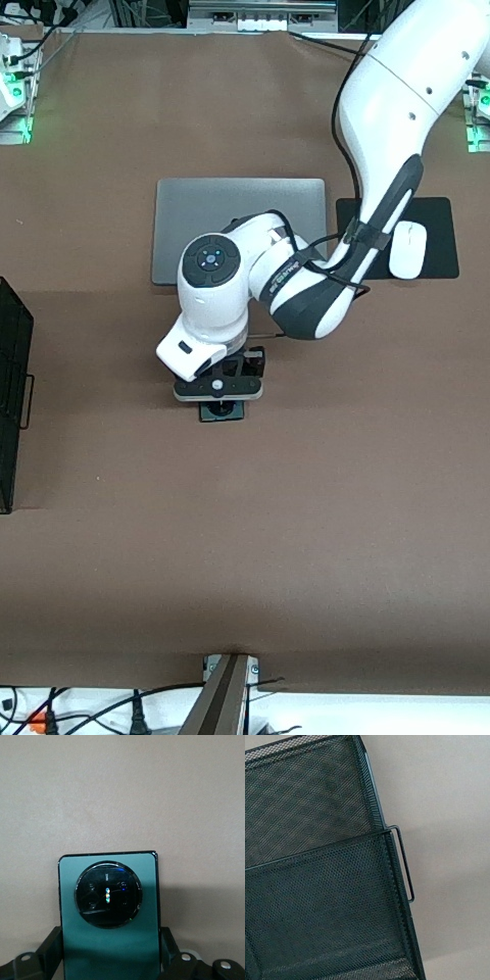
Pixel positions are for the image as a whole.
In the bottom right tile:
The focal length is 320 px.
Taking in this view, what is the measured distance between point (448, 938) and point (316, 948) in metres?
0.216

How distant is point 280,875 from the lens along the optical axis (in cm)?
47.6

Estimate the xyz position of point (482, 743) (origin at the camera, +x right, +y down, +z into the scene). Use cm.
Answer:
(16.1, -16.1, 49.0)

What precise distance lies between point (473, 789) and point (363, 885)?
214 millimetres

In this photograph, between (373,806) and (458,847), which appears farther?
(458,847)

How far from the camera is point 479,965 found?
0.540 meters

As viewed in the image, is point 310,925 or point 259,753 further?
point 310,925

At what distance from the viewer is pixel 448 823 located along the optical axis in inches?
19.70

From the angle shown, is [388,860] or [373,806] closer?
[388,860]

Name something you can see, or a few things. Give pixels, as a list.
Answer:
- mesh basket (297, 902)

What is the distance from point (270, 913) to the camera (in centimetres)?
48.1

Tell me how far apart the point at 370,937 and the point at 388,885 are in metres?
0.100

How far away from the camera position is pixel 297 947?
49.3 centimetres

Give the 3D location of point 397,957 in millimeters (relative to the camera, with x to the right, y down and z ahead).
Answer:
(45, 152, 475)

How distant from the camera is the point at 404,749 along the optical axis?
1.569ft

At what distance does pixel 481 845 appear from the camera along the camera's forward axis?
51.1 cm

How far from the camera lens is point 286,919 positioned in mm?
485

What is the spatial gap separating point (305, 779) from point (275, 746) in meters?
0.065
